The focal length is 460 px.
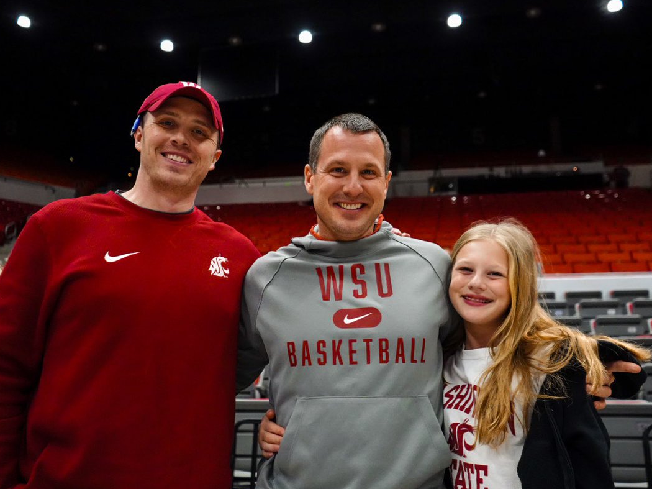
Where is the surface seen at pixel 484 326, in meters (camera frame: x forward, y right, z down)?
(1.33, 0.46, 0.24)

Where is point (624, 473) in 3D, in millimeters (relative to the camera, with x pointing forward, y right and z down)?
(2410, 1583, 1216)

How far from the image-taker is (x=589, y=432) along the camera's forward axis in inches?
43.3

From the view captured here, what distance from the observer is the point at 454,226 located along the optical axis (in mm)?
10244

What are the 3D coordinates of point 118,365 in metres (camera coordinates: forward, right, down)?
(1.18, -0.52, 0.30)

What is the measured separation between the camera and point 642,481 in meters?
2.38

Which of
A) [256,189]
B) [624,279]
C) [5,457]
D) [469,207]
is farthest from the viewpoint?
[256,189]

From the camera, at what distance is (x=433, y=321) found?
1242 mm

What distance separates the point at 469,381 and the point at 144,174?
3.71 ft

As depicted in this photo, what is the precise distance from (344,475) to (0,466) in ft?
2.73

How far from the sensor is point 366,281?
1289mm

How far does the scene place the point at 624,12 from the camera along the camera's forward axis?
8.63m

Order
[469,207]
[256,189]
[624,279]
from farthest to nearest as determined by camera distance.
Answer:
[256,189] > [469,207] > [624,279]

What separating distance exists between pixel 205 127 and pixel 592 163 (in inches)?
556

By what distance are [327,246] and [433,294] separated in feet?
1.08

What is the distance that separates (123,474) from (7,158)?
15151mm

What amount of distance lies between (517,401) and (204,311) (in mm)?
866

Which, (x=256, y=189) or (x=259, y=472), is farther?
(x=256, y=189)

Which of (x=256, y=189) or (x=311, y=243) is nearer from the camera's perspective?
(x=311, y=243)

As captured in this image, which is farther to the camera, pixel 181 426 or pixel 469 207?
pixel 469 207

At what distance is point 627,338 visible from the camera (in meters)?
2.95

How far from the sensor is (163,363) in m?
1.20

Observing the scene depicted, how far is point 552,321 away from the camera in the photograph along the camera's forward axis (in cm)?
133
